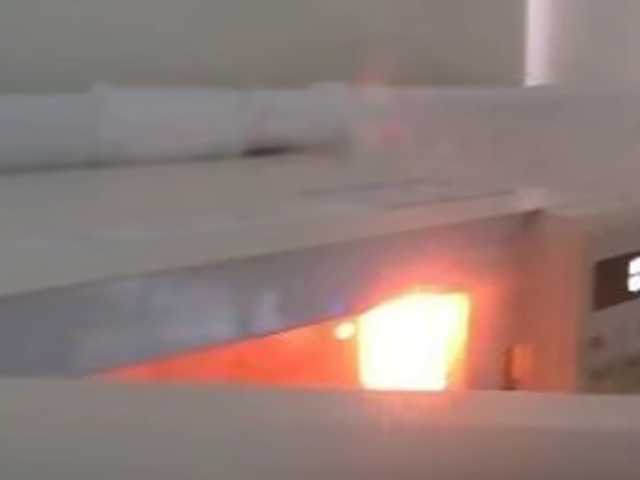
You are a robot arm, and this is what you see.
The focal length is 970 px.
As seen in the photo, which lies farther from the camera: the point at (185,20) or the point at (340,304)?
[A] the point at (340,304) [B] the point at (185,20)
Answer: [B]
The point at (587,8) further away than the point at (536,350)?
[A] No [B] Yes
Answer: [B]
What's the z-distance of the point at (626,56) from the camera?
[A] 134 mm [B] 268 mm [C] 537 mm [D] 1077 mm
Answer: [D]
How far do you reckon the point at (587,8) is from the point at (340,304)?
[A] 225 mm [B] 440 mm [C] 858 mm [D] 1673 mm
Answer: [C]
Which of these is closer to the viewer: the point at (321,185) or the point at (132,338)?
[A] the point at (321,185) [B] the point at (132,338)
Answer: [B]
